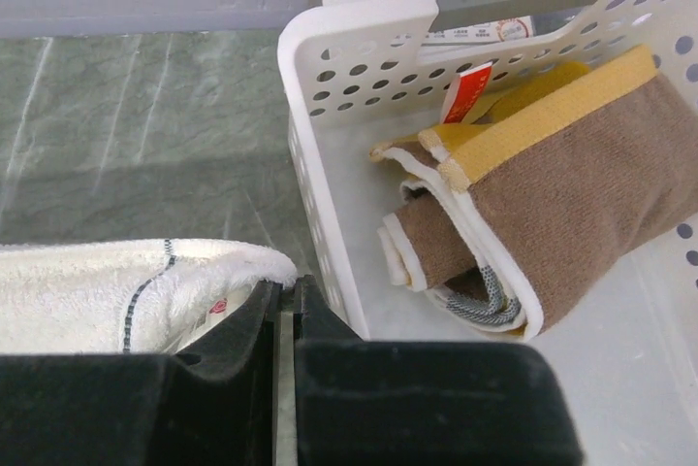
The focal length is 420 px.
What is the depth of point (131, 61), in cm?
22.5
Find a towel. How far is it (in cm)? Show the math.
Location: (583, 175)
Endpoints: (528, 106), (595, 280)
Size in pixels = √((595 − 528)² + (280 − 106)²) = 186 px
True size ≈ 7.7 cm
Distance from the camera = focal length × true size ÷ size in pixels = 420 × 7.7 ÷ 186 = 17.4 cm
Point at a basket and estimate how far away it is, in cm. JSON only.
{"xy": [628, 349], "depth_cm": 23.0}
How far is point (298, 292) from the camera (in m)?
0.12
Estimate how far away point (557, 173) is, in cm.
16.6
